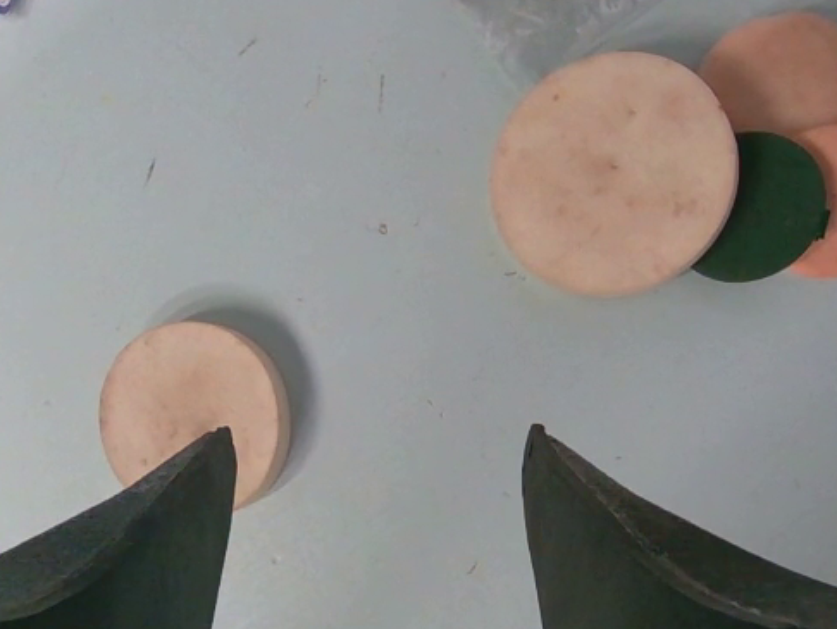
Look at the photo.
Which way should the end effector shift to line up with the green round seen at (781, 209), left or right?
right
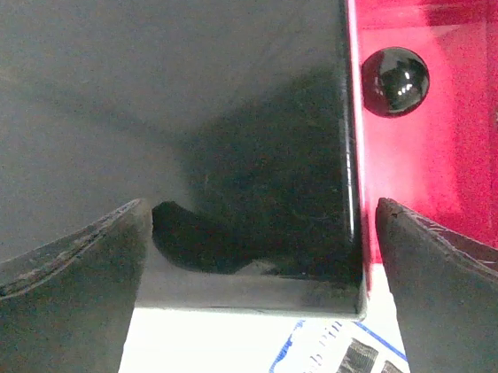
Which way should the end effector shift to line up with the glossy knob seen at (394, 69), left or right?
right
